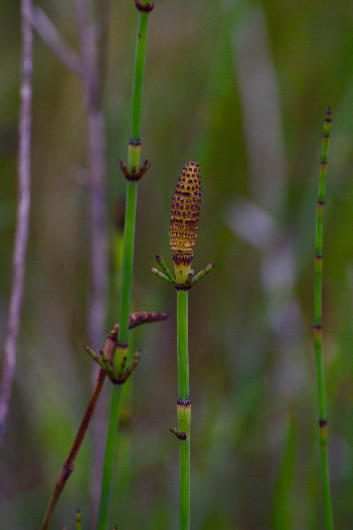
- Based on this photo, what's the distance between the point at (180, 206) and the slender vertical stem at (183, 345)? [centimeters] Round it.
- 3 centimeters.
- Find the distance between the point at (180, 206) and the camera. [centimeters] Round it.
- 20 centimeters.
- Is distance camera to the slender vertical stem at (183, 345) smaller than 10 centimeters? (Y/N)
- N.
